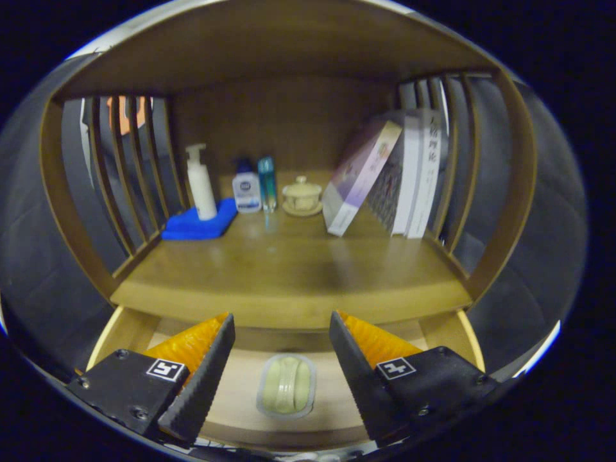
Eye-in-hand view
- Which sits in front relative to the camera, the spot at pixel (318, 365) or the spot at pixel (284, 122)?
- Of the spot at pixel (318, 365) and the spot at pixel (284, 122), the lower depth value goes to the spot at pixel (318, 365).
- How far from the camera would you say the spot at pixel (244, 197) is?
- The estimated depth of the spot at pixel (244, 197) from the camera is 434 mm.
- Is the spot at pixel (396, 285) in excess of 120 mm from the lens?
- yes
